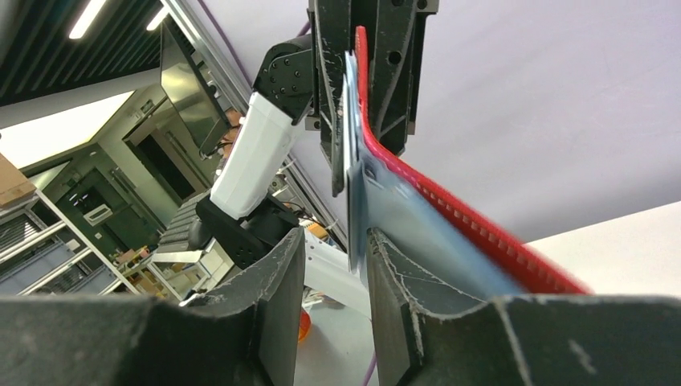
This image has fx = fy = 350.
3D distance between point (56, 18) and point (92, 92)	120.7 centimetres
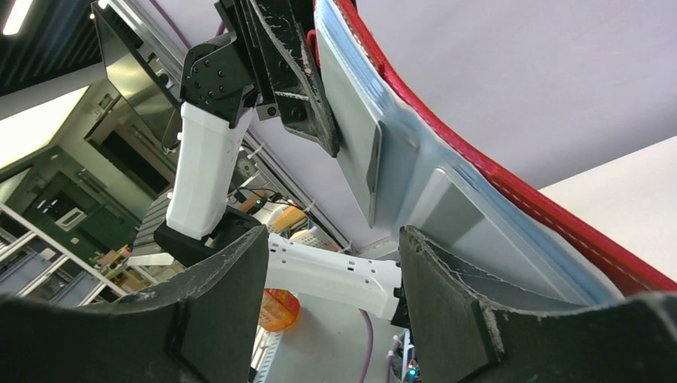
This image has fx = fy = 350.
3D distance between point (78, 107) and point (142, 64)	485.5 centimetres
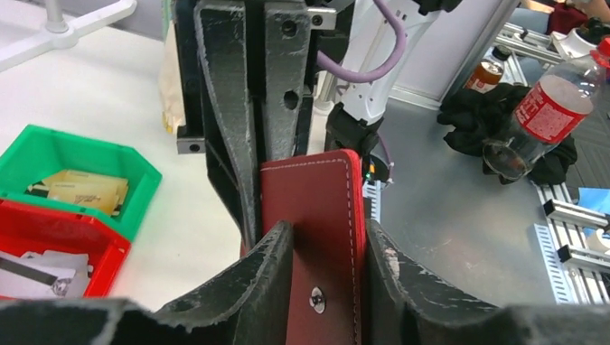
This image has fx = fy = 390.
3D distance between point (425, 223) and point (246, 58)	60.0 centimetres
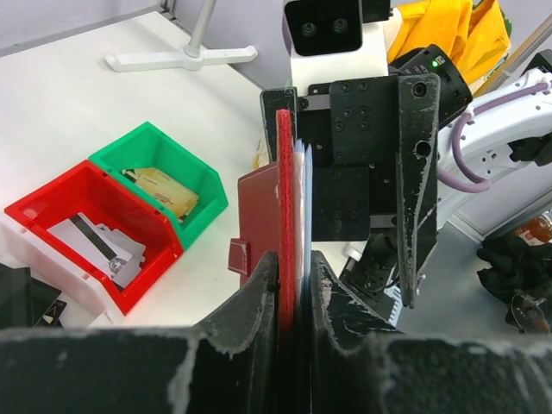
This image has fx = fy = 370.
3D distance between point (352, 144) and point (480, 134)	22.4 centimetres
